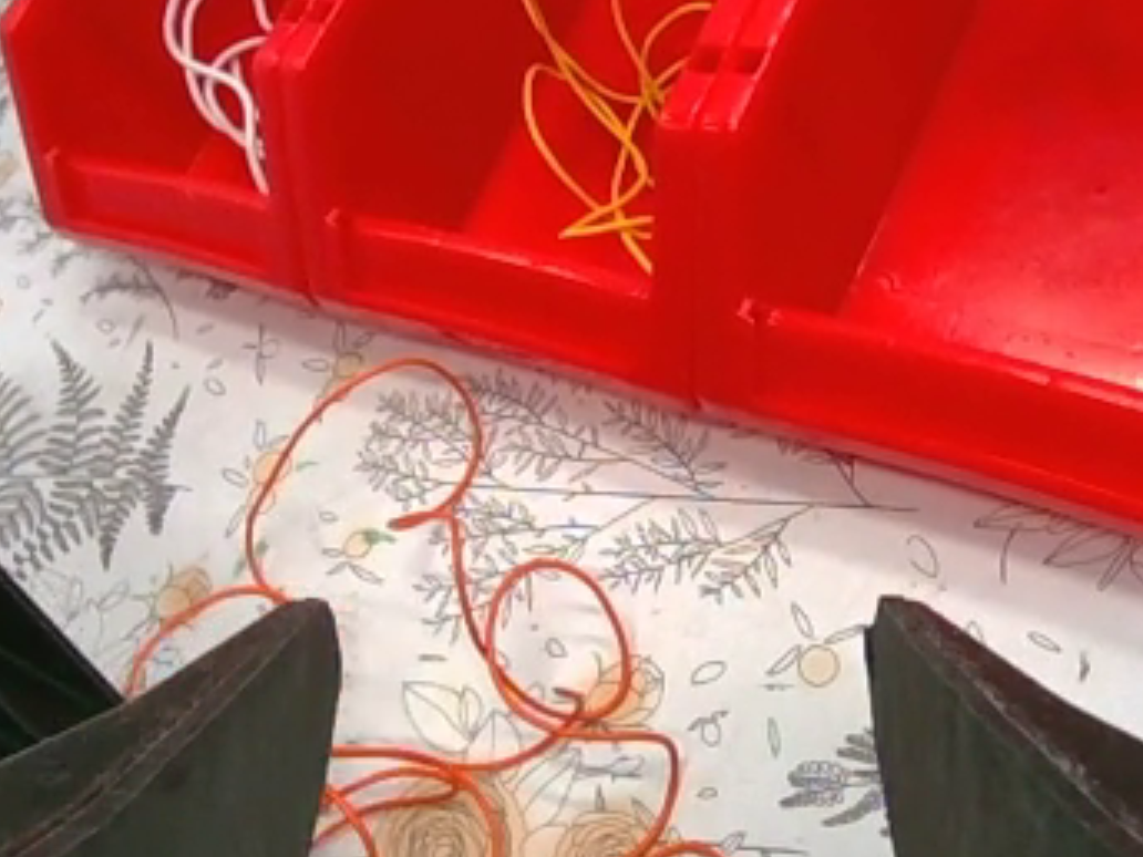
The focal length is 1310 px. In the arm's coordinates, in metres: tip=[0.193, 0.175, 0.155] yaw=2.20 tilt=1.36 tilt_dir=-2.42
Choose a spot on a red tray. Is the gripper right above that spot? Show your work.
Red tray: pixel (1028, 154)
Where the gripper would land: (880, 854)
Gap right in the image ~ 0.052 m
Gap up in the image ~ 0.164 m
Image right, in the arm's axes = (cos(yaw), sin(yaw)) = (cos(2.20), sin(2.20)) = (-0.589, 0.808)
Image up, in the arm's axes = (-sin(yaw), cos(yaw)) = (-0.808, -0.589)
Move = gap right * image right + gap up * image up = 0.052 * (-0.589, 0.808) + 0.164 * (-0.808, -0.589) = (-0.163, -0.055) m
New position = tip + move = (0.193, 0.175) + (-0.163, -0.055) = (0.030, 0.120) m
Distance to move = sqrt((-0.163)**2 + (-0.055)**2) = 0.172 m
Lined up (within 0.02 m)? 0.172 >= 0.02, so no
